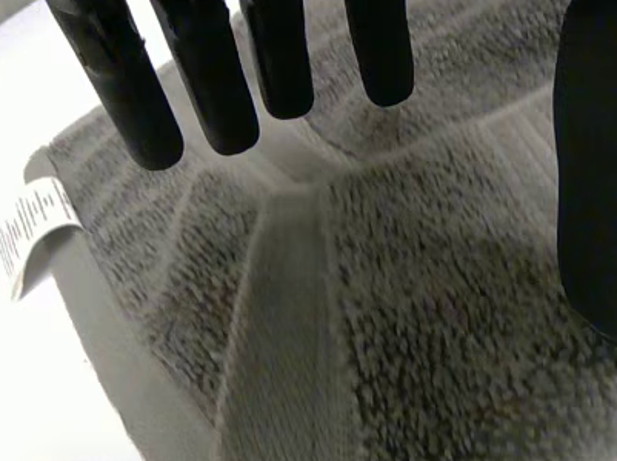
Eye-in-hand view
Can you tell how far the point at x=50, y=46 is from the camera? In centimeters, please. Answer: 51.0 centimeters
Can you tell how far the point at x=8, y=46 is from the camera? In centimeters, please. Answer: 57.8 centimeters
Can you tell how far the point at x=0, y=82 is from the camera? In centimeters, please. Answer: 49.6 centimeters
Can you tell how far the point at x=76, y=94 is from the camera? In centimeters, please. Answer: 39.8 centimeters
